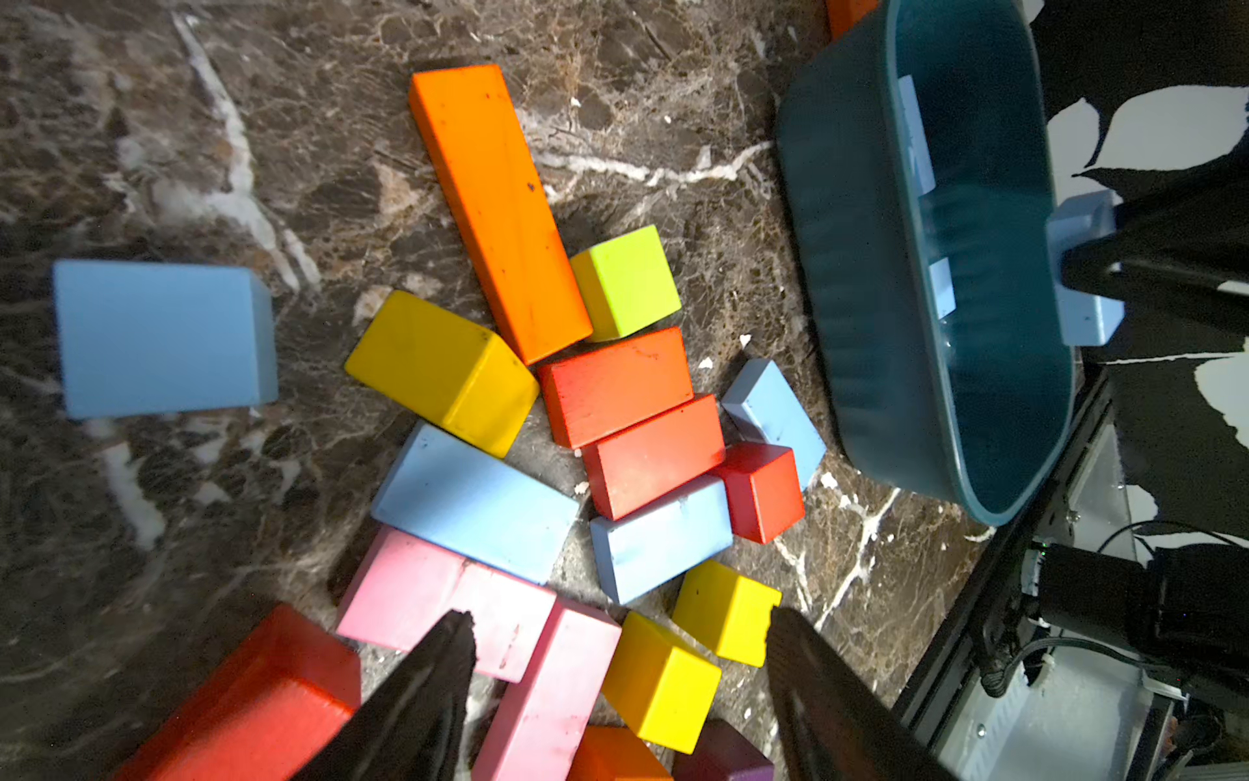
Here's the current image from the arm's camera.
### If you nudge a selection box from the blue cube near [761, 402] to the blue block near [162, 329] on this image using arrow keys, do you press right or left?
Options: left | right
left

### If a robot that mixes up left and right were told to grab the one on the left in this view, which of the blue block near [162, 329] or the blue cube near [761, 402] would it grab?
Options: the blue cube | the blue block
the blue cube

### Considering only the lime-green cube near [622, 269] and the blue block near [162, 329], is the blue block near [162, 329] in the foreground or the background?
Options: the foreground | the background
the foreground

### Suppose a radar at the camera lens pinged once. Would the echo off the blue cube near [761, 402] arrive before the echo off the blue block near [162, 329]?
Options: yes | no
no

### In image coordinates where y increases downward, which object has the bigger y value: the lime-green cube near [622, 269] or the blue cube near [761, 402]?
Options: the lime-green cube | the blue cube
the blue cube

